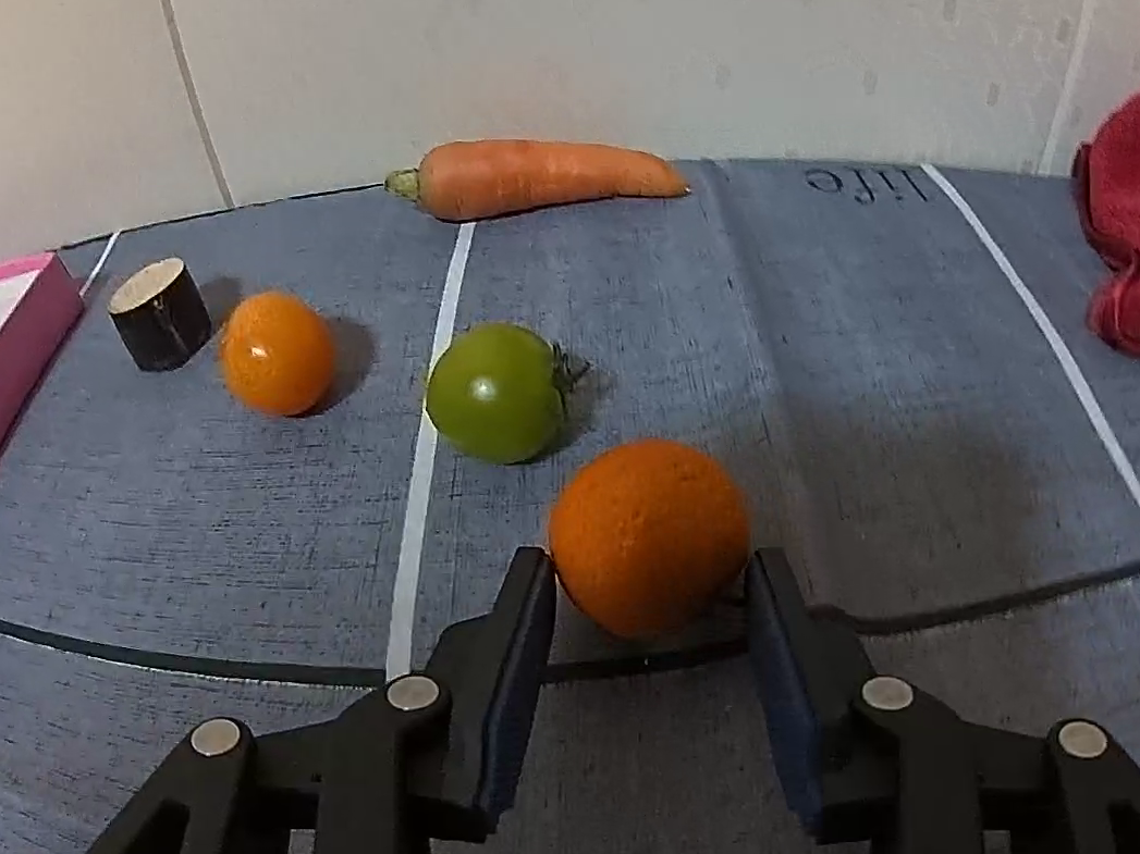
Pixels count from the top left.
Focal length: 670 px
What depth would a depth sensor at the camera report for the green tomato at (495, 400)? Use millimeters.
Answer: 147
Does the orange at (647, 533) fit in 20 millimetres of space side to side? Reply YES or NO.
Answer: NO
How far apart are the green tomato at (495, 400) and the dark cut cylinder at (162, 322) in real space, point to point? Use millimeters.
Answer: 135
